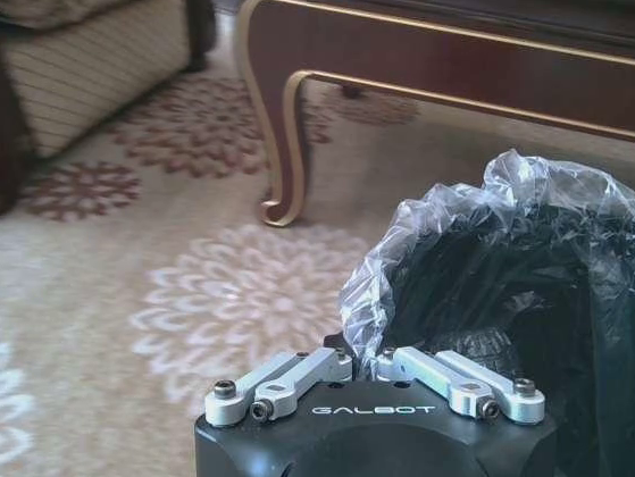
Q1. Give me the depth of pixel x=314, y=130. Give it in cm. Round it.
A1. Pixel x=314, y=130 sits about 121 centimeters away.

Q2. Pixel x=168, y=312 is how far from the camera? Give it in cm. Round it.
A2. 70 centimeters.

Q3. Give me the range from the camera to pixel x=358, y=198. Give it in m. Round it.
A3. About 0.98 meters from the camera.

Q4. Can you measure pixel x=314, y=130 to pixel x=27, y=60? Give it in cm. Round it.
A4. roughly 65 centimeters

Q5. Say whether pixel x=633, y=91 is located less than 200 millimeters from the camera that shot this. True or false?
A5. false

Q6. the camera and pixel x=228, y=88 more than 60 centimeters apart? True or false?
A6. true

